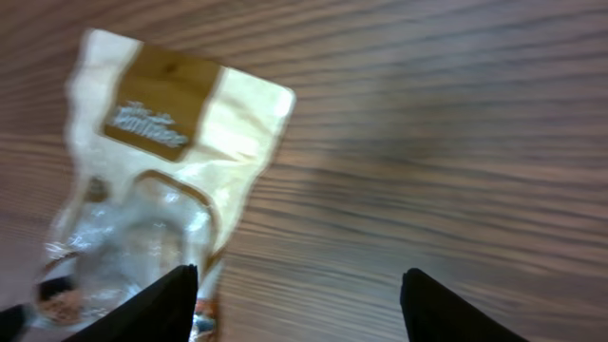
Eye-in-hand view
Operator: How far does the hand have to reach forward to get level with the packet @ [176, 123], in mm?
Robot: 114
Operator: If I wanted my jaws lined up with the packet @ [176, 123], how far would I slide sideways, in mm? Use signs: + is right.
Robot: -79
